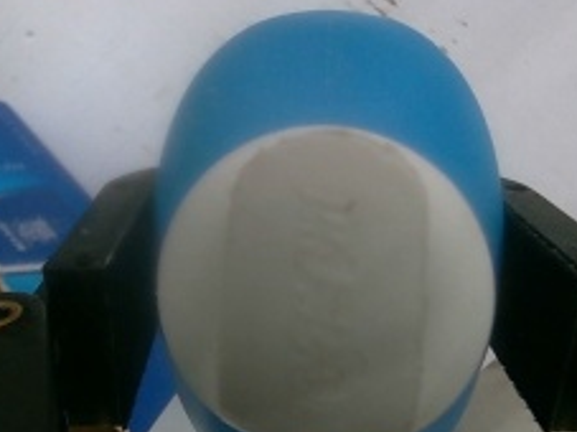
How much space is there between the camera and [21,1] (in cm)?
40.3

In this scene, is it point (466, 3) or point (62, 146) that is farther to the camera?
point (62, 146)

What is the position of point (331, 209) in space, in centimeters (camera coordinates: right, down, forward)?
(0.5, -0.1, 6.9)

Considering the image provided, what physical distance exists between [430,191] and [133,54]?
374 millimetres

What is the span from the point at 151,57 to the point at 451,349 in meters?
0.374

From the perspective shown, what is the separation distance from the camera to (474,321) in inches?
2.83

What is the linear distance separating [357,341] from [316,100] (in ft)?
0.105

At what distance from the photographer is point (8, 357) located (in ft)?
0.205

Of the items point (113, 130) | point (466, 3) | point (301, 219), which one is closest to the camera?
point (301, 219)

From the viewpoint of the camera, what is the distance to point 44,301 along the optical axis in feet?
0.240

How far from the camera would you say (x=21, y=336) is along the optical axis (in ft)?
0.217

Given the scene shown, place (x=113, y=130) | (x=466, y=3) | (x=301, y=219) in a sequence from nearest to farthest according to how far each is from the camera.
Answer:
(x=301, y=219), (x=466, y=3), (x=113, y=130)

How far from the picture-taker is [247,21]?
15.37 inches

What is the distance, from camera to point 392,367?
0.235 feet

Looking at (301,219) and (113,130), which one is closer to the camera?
(301,219)

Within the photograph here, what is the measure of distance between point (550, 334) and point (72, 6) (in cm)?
41.5

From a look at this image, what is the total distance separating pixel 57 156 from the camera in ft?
1.351

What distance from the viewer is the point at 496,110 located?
0.384m

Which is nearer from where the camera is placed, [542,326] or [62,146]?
[542,326]

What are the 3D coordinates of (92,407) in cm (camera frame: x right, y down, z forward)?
(-2.8, 2.8, 7.9)

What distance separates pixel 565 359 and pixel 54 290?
0.070 metres

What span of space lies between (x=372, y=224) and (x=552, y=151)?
1.184 ft

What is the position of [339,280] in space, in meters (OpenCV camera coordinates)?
(0.006, 0.008, 0.070)
